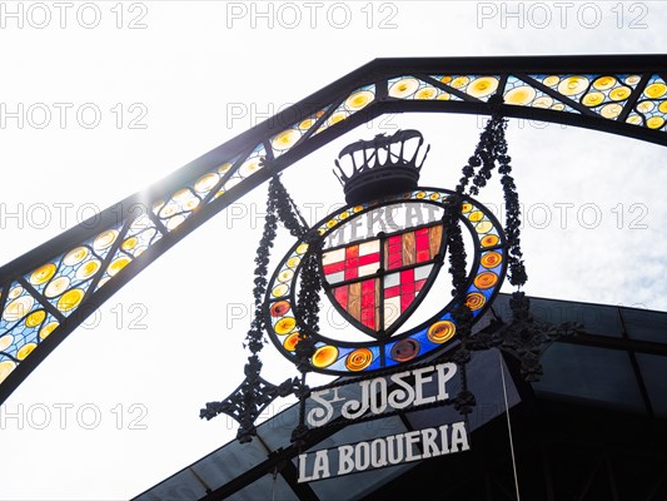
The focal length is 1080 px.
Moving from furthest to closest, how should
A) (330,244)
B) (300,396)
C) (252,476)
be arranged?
(252,476), (330,244), (300,396)

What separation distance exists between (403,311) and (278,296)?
1181 millimetres

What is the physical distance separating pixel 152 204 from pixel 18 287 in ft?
4.91

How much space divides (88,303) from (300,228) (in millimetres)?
2084

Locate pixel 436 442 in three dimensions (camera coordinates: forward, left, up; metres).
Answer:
(7.61, -0.72, -1.35)

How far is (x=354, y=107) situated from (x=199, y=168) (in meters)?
1.67

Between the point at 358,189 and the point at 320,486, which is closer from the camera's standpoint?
the point at 358,189

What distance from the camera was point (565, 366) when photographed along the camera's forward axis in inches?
481

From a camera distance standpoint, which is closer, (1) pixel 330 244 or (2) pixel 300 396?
(2) pixel 300 396

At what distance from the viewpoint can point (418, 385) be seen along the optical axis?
7.89 metres

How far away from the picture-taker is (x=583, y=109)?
945 centimetres

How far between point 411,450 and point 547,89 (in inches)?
154

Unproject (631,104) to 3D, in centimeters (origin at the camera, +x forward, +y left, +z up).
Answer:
(925, -256, 125)

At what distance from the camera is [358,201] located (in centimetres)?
990

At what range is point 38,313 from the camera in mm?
10041

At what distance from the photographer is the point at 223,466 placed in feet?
40.4

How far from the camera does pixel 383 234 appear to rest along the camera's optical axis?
9.44 meters

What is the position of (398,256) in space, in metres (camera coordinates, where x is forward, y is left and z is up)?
(9.24, -0.56, -0.05)

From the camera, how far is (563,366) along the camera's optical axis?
40.1ft

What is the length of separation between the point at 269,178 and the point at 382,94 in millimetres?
1427

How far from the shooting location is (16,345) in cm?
986

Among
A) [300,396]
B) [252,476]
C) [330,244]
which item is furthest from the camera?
[252,476]

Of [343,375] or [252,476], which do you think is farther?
[252,476]
